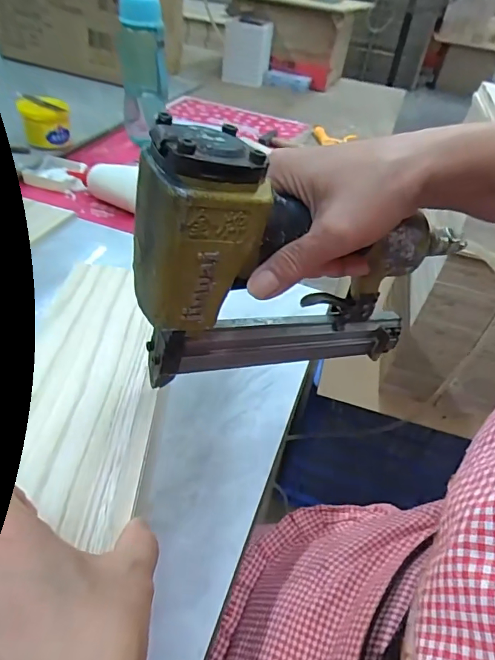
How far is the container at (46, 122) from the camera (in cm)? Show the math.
Edges: (43, 96), (43, 149)
Physical span ≈ 9.1 cm
Apparent span = 149 - 96 = 53 px
Focal length ≈ 450 px
Depth = focal length × physical span / apparent span = 450 × 9.1 / 53 = 77.3 cm
